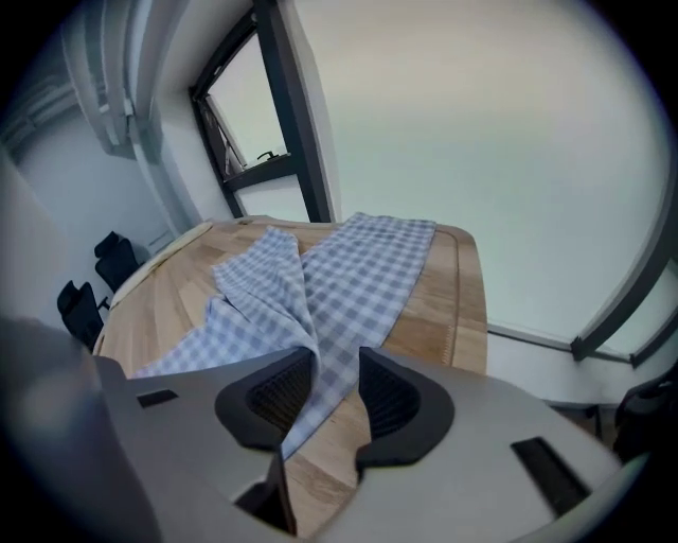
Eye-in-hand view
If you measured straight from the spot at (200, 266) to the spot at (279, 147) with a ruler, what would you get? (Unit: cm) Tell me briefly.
It comes to 87.8 centimeters.
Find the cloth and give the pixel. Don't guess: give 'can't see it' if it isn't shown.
(340, 275)
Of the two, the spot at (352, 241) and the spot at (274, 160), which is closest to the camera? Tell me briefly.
I'd say the spot at (352, 241).
